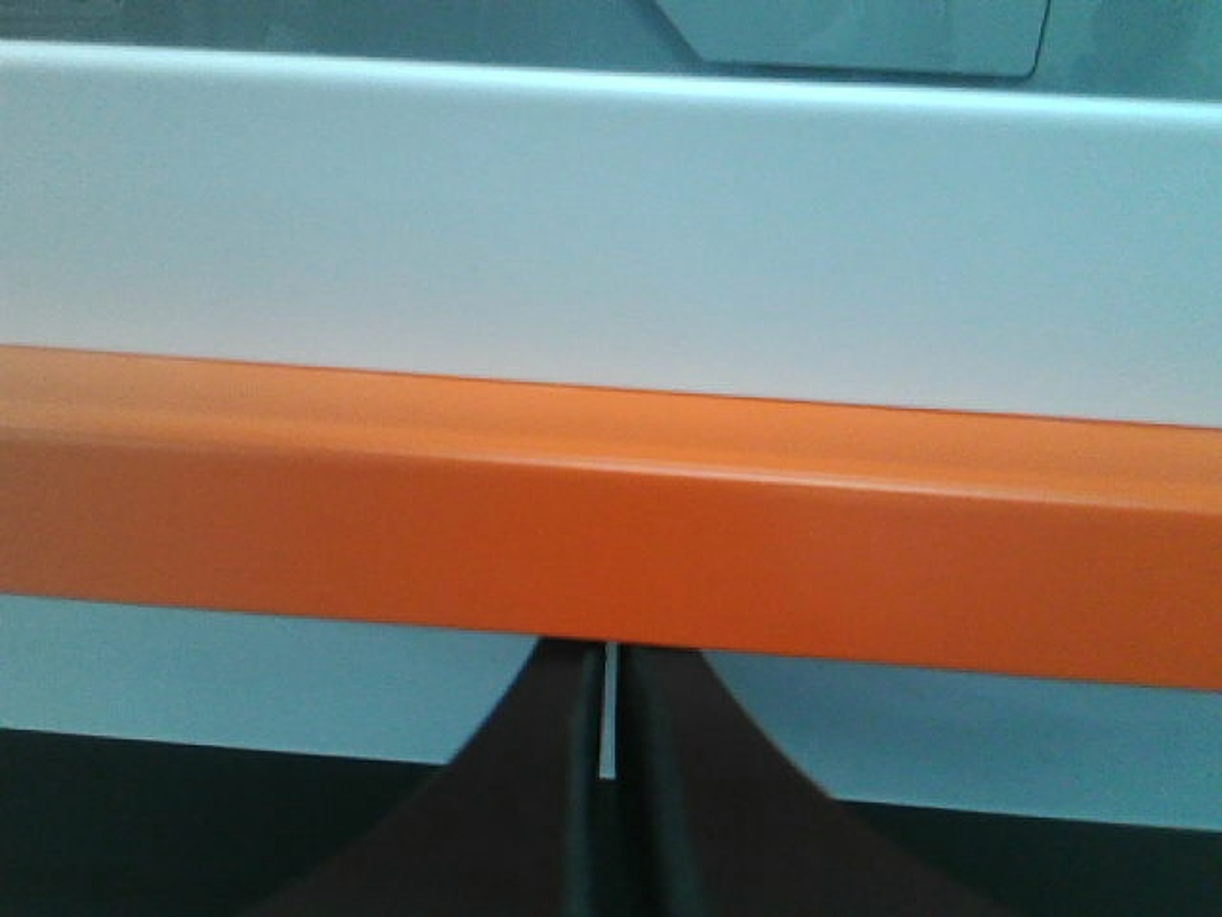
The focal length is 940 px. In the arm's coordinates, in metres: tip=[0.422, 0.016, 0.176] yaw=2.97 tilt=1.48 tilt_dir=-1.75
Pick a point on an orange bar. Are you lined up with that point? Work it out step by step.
Orange bar: at (1024, 545)
Going straight down, the gripper lands at: (617, 664)
Gap right in the picture: about 0.039 m
Gap up in the picture: about -0.016 m (as if seen from straight overhead; perspective puts the point's pixel above the landing spot)
Picture right, in the arm's axes = (cos(yaw), sin(yaw)) = (cos(2.97), sin(2.97)) = (-0.985, 0.171)
Picture up, in the arm's axes = (-sin(yaw), cos(yaw)) = (-0.171, -0.985)
Move = gap right * picture right + gap up * picture up = 0.039 * (-0.985, 0.171) + (-0.016) * (-0.171, -0.985) = (-0.036, 0.022) m
Goal = tip + move = (0.422, 0.016) + (-0.036, 0.022) = (0.386, 0.038) m
Length of the move = sqrt((-0.036)^2 + 0.022^2) = 0.042 m
Lined up (within 0.02 m)? 0.042 >= 0.02, so no
